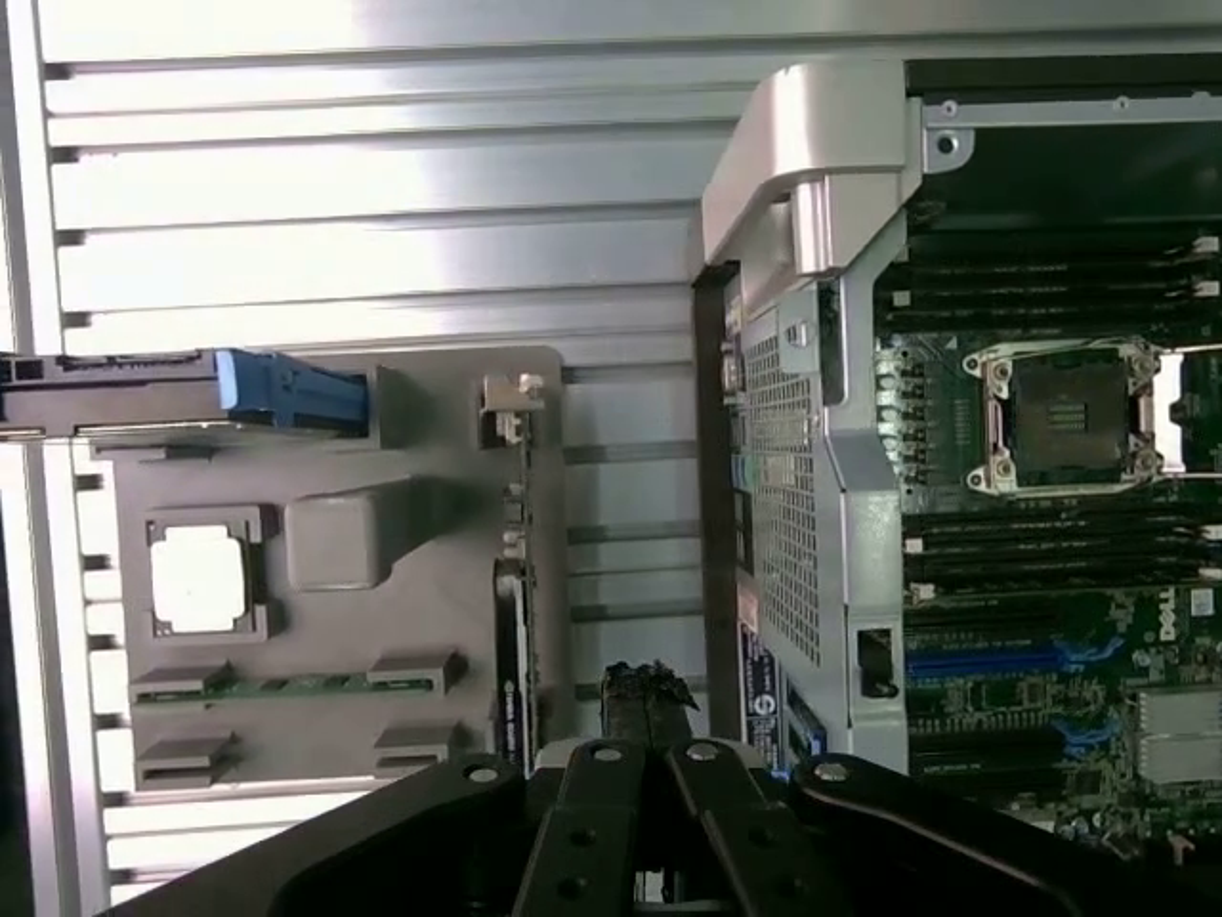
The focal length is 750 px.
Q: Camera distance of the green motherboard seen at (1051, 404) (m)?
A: Looks like 0.361 metres.
